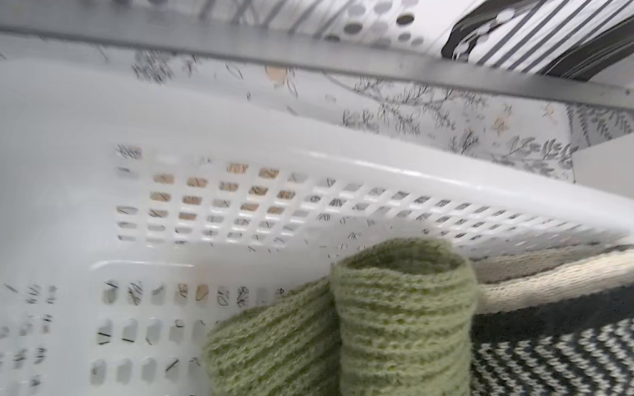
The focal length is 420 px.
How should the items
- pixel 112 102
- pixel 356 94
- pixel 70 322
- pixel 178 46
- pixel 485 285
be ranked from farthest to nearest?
1. pixel 356 94
2. pixel 178 46
3. pixel 485 285
4. pixel 70 322
5. pixel 112 102

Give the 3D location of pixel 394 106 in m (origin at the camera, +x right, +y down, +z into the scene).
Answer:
(0.056, -0.060, 0.295)

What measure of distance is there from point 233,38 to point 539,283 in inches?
8.59

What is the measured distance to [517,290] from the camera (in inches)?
8.31

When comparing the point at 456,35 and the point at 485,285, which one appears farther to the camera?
the point at 456,35

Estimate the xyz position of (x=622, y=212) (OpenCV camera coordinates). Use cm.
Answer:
(15.8, 0.7, 19.9)

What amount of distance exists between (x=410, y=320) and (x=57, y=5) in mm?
227

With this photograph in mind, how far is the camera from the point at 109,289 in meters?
0.213

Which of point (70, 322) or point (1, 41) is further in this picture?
point (1, 41)

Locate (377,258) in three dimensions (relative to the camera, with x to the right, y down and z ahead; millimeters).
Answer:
(29, 26, 193)

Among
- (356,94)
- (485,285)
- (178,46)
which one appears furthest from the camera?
(356,94)

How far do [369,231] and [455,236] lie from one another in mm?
46

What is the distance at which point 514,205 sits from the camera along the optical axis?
0.179 metres

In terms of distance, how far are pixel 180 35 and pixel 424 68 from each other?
0.551ft

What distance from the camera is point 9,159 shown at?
4.92 inches

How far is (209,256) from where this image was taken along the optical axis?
0.215m

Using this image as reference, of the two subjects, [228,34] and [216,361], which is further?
[228,34]

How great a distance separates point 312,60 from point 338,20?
2.9cm

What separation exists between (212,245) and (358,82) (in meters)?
0.148

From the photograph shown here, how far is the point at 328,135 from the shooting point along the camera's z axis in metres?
0.149

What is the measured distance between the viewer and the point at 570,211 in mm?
187

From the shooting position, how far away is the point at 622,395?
7.34 inches

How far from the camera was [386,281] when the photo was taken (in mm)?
171
